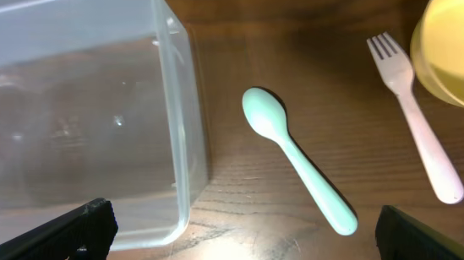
If you guide a person sharing the camera's view toward the container at column 89, row 131 by clock directions, with 12 straight ahead, is it closer to 9 o'clock or 3 o'clock? -> 9 o'clock
Tapping the container at column 89, row 131 on its left edge sends it which way, toward the centre or away from the centre of the image? -> toward the centre
If this photo were mirrored horizontally, on which side of the gripper would the yellow cup at column 462, row 40 appear, right or left? -> left
